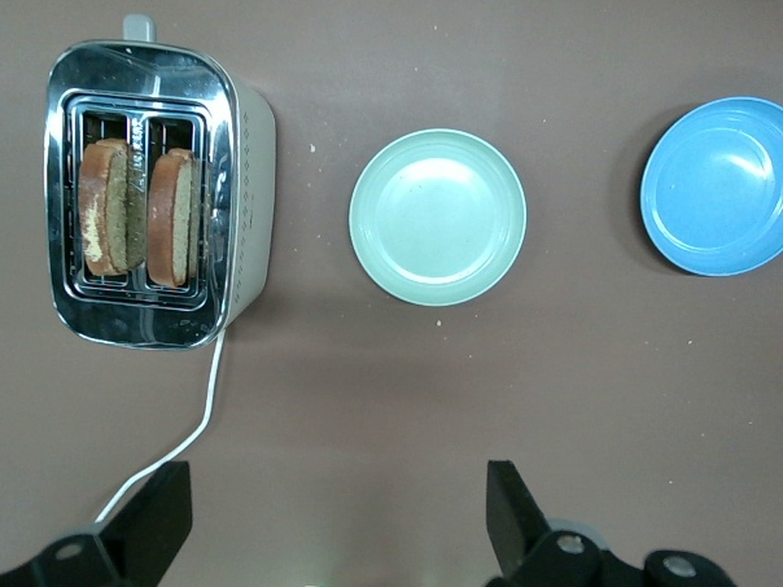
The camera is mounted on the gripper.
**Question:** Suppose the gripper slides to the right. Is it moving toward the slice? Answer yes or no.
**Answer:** no

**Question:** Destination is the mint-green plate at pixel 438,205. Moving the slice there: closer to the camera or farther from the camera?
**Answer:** farther

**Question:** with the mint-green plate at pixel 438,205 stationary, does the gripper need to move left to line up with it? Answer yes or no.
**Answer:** no

